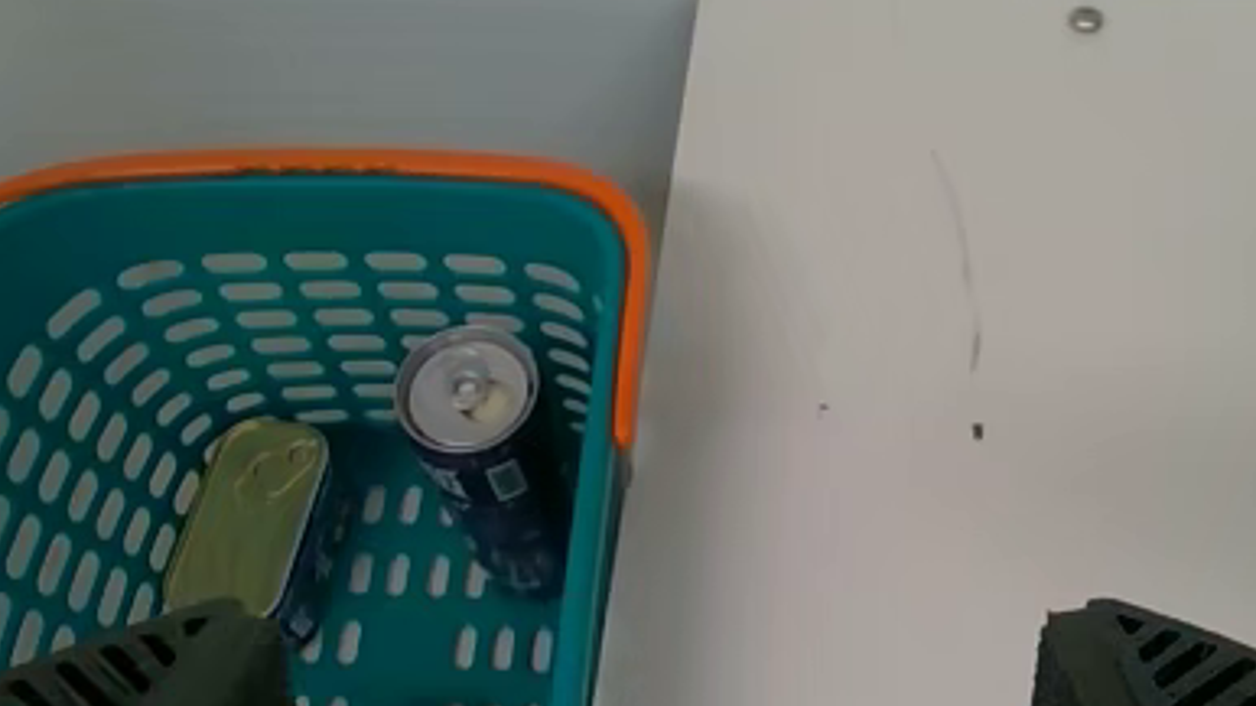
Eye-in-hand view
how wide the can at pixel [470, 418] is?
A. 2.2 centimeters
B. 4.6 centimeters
B.
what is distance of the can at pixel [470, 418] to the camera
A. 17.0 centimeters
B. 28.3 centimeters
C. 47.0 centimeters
C.
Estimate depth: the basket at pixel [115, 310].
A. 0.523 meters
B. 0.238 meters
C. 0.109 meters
A.
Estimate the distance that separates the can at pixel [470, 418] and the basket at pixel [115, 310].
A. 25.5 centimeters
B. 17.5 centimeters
B.
